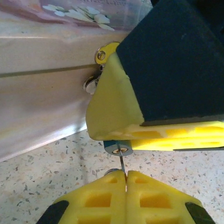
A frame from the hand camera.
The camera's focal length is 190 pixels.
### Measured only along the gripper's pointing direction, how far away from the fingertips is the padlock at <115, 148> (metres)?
0.008 m

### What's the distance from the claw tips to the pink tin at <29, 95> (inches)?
2.5 in

